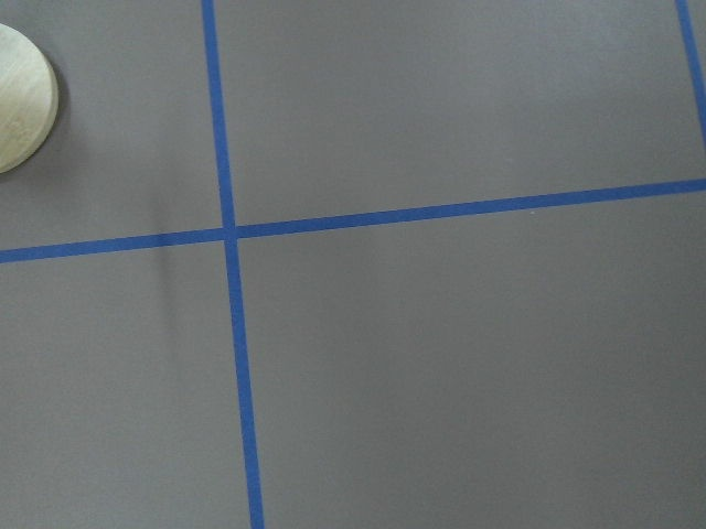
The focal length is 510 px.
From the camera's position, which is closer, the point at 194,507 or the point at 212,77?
the point at 194,507

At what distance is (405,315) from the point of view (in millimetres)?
405

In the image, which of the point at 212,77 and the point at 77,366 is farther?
the point at 212,77

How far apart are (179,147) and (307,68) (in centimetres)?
12.3

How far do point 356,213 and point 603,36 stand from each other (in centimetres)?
26.0

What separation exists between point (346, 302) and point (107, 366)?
0.192 metres

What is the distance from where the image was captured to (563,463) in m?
0.395

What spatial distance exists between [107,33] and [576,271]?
1.415ft

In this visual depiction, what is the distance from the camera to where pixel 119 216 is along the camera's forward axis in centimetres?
40.9

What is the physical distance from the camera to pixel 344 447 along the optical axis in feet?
1.292

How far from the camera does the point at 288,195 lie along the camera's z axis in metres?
0.414

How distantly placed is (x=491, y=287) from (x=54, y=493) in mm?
371

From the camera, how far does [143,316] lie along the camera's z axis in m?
0.401

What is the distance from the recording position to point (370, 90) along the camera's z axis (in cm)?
42.4

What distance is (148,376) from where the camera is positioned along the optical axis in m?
0.397

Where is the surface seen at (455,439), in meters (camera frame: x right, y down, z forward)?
(0.078, 0.132, 0.395)

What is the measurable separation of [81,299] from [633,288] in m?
0.438

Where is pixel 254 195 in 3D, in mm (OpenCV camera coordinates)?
(-80, -58, 413)

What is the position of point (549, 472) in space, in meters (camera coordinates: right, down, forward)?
(0.151, 0.158, 0.394)

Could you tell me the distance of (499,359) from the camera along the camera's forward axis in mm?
403
